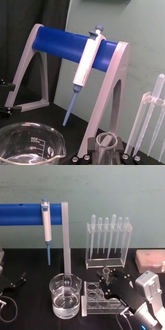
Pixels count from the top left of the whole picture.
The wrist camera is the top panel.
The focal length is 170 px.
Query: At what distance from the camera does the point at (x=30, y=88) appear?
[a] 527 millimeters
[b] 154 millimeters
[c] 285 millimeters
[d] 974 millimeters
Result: d
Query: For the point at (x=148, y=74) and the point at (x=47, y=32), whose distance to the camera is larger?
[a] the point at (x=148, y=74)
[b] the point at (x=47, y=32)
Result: a
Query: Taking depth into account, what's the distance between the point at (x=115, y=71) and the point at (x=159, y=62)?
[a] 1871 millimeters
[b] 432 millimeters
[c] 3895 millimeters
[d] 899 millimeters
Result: b
